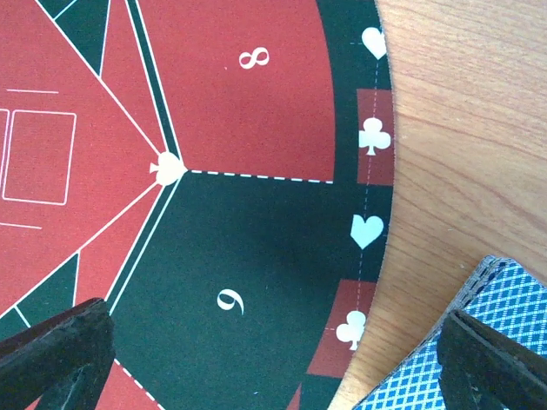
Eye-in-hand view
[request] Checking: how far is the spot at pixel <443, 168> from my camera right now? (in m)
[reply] 0.146 m
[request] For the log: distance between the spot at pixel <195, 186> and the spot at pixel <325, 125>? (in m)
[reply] 0.065 m
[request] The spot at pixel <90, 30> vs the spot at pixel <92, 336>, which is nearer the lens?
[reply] The spot at pixel <92, 336>
